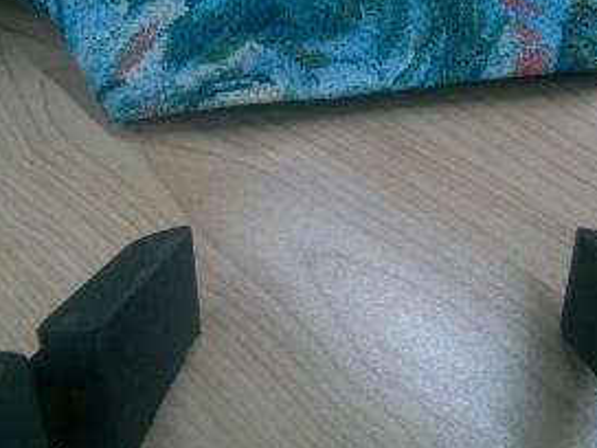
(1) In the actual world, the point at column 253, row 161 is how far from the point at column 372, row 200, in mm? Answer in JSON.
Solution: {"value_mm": 32}
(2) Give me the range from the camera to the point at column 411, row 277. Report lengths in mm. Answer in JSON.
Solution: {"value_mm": 106}
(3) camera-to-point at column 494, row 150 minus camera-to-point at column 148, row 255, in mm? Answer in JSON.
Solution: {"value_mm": 44}
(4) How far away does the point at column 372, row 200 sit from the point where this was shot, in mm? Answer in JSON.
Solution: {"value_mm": 116}
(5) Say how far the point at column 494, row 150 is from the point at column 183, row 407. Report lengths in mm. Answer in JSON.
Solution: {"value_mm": 96}
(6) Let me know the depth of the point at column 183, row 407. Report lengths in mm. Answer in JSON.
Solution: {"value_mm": 97}
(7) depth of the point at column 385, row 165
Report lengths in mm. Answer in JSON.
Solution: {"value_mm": 121}
